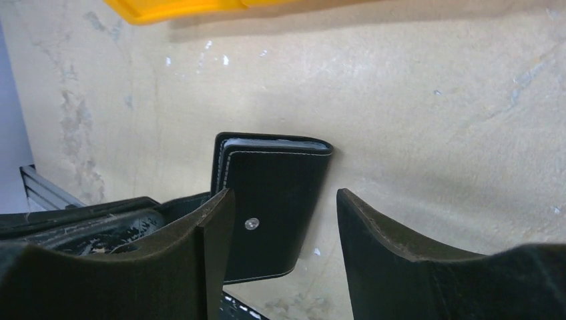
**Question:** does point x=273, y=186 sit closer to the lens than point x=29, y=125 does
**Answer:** Yep.

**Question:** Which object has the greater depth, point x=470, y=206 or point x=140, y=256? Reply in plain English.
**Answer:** Looks like point x=470, y=206.

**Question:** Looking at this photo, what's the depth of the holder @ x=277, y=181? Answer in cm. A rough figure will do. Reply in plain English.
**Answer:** 18 cm, roughly.

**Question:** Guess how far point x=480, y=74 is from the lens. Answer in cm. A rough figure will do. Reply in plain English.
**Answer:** I'd say 14 cm.

